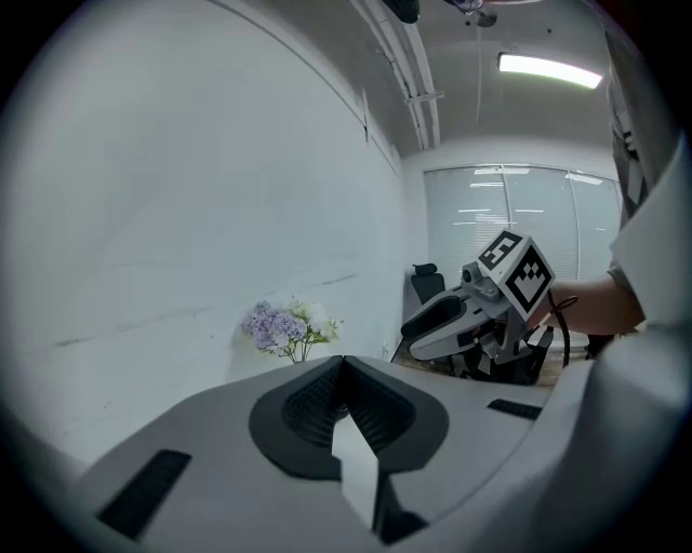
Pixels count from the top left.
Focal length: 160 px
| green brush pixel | No green brush in this image |
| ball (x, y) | No ball in this image |
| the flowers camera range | 11 inches |
